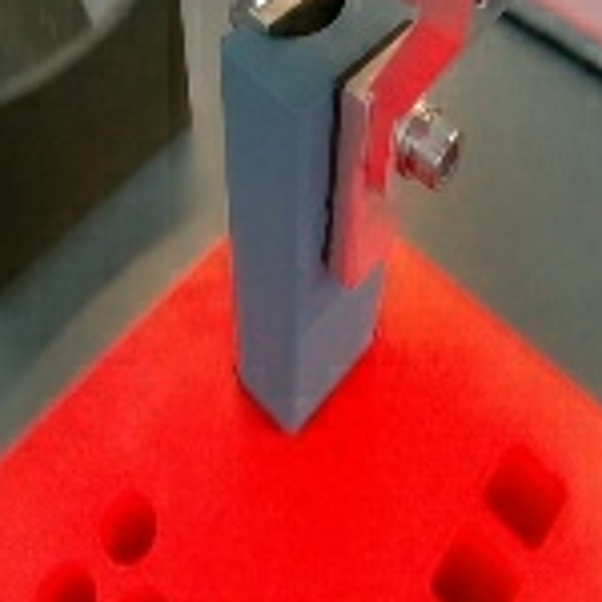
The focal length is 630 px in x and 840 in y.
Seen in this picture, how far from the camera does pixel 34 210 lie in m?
0.26

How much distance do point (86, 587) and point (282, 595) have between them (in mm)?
52

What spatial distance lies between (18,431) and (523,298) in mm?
206

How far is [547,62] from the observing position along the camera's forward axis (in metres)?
0.34

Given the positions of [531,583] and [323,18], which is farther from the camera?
[531,583]

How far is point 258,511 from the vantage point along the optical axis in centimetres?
16.5

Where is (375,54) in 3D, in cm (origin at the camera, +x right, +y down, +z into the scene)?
(1.4, -3.6, 12.4)

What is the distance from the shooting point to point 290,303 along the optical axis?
14.8 cm

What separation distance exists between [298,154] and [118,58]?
16.8 centimetres

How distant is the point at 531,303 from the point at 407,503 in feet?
0.41

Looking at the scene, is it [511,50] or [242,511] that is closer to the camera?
[242,511]

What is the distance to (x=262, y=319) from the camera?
162 mm

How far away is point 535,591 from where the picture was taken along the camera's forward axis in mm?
157

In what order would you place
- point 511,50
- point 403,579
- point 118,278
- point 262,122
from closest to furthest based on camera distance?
point 262,122 < point 403,579 < point 118,278 < point 511,50

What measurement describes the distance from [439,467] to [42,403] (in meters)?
0.15

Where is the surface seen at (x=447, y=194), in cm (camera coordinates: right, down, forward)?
(6.8, -3.7, 29.6)

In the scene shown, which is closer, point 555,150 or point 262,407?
point 262,407

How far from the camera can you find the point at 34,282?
0.865ft

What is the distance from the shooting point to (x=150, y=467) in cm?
17.1

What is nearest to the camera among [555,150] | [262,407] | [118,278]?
[262,407]

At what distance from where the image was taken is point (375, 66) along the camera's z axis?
0.12m

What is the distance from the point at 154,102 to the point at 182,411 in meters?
0.15

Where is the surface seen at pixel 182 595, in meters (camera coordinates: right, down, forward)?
(-0.030, 0.055, 0.154)
